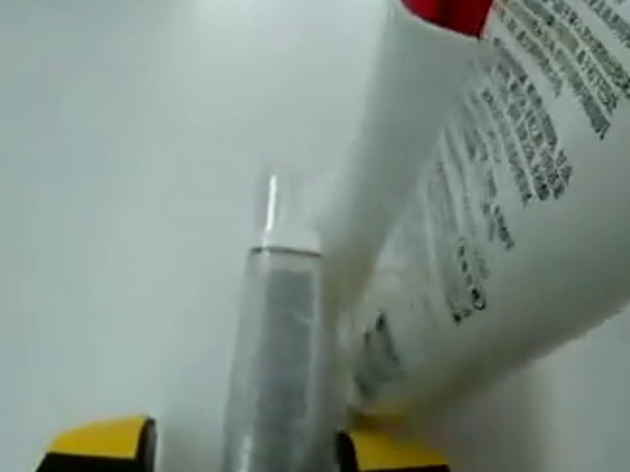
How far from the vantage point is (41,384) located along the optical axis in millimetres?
125

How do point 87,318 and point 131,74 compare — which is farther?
point 131,74

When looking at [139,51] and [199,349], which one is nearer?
[199,349]

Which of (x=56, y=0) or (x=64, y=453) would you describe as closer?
(x=64, y=453)

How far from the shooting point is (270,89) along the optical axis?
25.1 cm

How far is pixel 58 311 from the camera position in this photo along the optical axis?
5.70 inches

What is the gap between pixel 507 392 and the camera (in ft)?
0.51

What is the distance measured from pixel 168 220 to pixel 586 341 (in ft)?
0.72

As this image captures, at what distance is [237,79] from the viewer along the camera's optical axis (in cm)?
25.5

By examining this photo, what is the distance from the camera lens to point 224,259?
0.17 m

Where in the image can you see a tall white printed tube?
(582, 114)

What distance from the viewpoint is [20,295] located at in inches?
5.69

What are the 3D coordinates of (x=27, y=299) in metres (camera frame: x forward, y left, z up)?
(0.144, 0.123, -0.028)

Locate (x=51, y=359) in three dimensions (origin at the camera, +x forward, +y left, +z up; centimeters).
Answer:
(13.2, 10.3, -4.9)

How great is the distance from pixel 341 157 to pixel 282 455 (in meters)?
0.16

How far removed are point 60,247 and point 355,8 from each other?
0.34 m

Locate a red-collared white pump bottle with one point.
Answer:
[419, 74]

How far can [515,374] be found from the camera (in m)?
0.16
